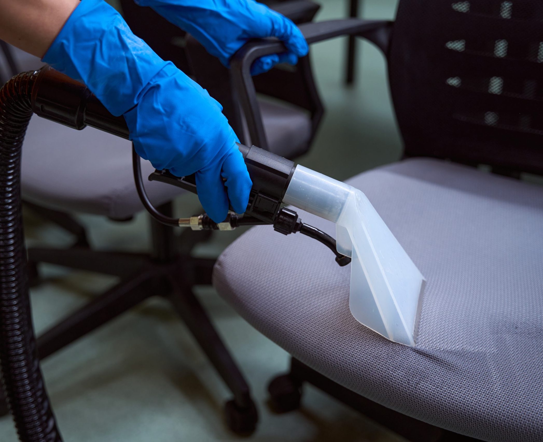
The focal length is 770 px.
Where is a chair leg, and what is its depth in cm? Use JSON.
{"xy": [216, 356], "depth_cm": 108.9}
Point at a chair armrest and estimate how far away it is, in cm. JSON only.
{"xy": [278, 47], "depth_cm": 96.2}
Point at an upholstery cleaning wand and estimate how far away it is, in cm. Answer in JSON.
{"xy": [269, 194], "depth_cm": 76.4}
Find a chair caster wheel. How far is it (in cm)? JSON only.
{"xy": [284, 393], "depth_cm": 106.4}
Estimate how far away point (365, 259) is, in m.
0.773
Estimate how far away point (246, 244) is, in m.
0.868
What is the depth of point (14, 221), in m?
0.866
